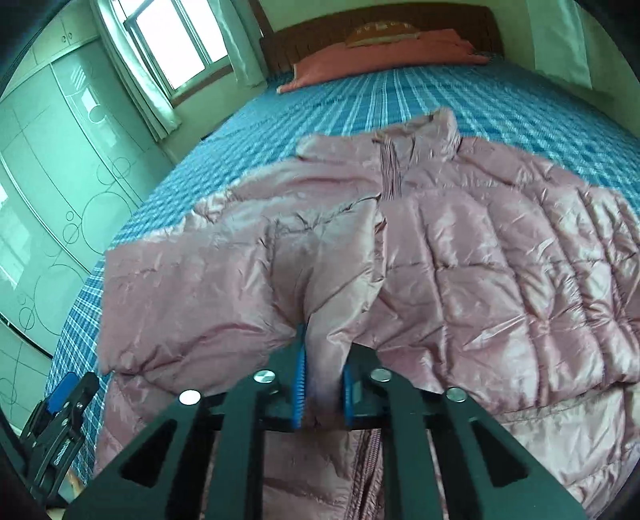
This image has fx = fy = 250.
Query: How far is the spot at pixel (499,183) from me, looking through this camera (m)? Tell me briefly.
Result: I'd estimate 0.148 metres.
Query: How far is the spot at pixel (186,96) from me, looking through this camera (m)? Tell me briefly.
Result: I'd estimate 1.294 metres.
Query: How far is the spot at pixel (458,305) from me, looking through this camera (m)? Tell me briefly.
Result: I'd estimate 0.109 metres.
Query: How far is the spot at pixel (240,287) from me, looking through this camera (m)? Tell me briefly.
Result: I'd estimate 0.150 metres.
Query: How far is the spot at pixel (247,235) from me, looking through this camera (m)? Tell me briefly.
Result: I'd estimate 0.182 metres.
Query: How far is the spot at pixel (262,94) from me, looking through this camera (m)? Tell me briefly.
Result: I'd estimate 1.037 metres.
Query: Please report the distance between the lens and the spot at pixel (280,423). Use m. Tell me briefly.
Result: Roughly 0.063 metres from the viewpoint.
